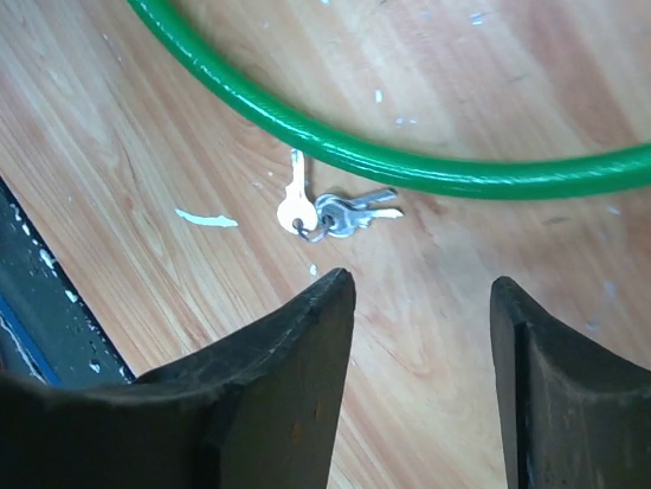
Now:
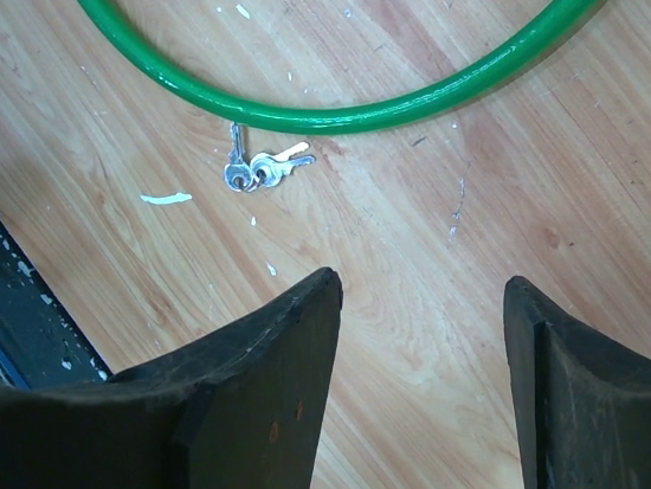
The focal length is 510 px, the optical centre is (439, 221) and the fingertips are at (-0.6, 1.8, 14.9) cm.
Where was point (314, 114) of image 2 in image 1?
[410, 163]
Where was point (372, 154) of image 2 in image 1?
[483, 223]
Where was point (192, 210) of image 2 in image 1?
[237, 239]
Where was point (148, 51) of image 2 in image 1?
[187, 30]
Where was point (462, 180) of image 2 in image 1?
[610, 284]
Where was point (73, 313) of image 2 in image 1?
[100, 317]
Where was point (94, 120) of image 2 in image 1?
[119, 106]
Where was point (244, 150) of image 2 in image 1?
[308, 183]
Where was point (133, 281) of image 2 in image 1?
[165, 300]
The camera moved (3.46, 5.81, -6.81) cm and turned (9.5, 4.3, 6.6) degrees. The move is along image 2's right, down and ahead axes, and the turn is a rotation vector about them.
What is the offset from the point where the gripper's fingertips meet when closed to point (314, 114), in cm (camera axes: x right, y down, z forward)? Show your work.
Match in image 1: (410, 163)
Lens distortion: small
With the camera's turn undone = (410, 163) rotated by (-9.5, -4.3, -6.6) degrees = (370, 254)
Parallax in y = 254 - 114 = 140 px
Pixels from centre = 254 - 221 = 33 px
Depth = (focal length * move down - pixels from centre * move ahead) / parallax = (510 * 5.81 - 33 * (-6.81)) / 140 = (2963.1 - (-224.73)) / 140 = 3187.83 / 140 = 22.8 cm
Right of the camera = (x - centre x) * depth / focal length = (314 - 439) * 22.8 / 510 = -5.6 cm
Down from the camera = (y - centre y) * depth / focal length = (114 - 221) * 22.8 / 510 = -4.8 cm
From the fingertips = (right, down, depth) - fingertips = (-5.6, -4.8, 22.8) - (-0.6, 1.8, 14.9) = (-5.0, -6.6, 7.9) cm
Between the fingers? no
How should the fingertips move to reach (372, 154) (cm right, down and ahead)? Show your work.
Match in image 1: (483, 223)
Lens distortion: small
With the camera's turn undone = (483, 223) rotated by (-9.5, -4.3, -6.6) degrees = (450, 305)
Parallax in y = 305 - 154 = 151 px
Pixels from centre = 305 - 221 = 84 px
Depth = (focal length * move down - pixels from centre * move ahead) / parallax = (510 * 5.81 - 84 * (-6.81)) / 151 = (2963.1 - (-572.04)) / 151 = 3535.14 / 151 = 23.4 cm
Right of the camera = (x - centre x) * depth / focal length = (372 - 439) * 23.4 / 510 = -3.1 cm
Down from the camera = (y - centre y) * depth / focal length = (154 - 221) * 23.4 / 510 = -3.1 cm
From the fingertips = (right, down, depth) - fingertips = (-3.1, -3.1, 23.4) - (-0.6, 1.8, 14.9) = (-2.5, -4.9, 8.5) cm
Between the fingers? no
